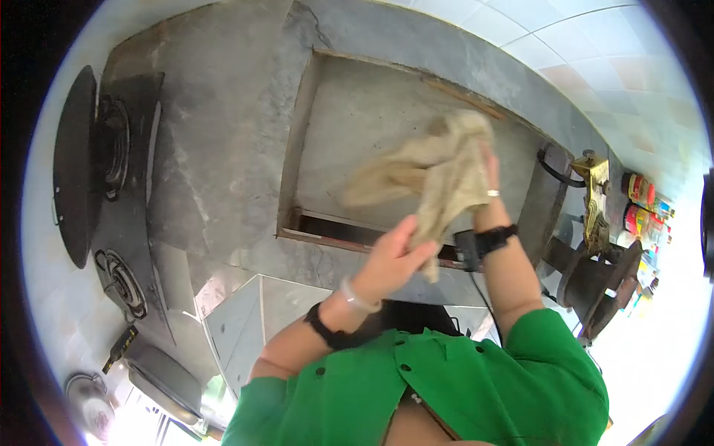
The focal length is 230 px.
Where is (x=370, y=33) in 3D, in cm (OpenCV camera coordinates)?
(-0.1, -34.7, 30.4)

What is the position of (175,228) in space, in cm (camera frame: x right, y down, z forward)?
(-47.2, 0.7, 40.0)

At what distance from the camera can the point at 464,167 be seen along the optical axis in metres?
0.305

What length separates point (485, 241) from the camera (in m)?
0.336

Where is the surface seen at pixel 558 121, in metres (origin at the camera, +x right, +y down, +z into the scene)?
(0.461, -0.256, 0.375)

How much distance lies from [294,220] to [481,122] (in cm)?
46.8

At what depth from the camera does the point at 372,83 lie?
1.555 ft

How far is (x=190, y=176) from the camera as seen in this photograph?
0.363m

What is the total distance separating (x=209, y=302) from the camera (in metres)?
0.469

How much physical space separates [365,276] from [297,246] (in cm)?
22.1

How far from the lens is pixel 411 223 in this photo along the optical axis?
28.5 centimetres

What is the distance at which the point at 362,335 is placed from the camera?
315 millimetres

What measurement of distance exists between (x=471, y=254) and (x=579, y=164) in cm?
35.9

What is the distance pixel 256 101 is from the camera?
1.095ft

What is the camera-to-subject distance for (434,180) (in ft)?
1.094
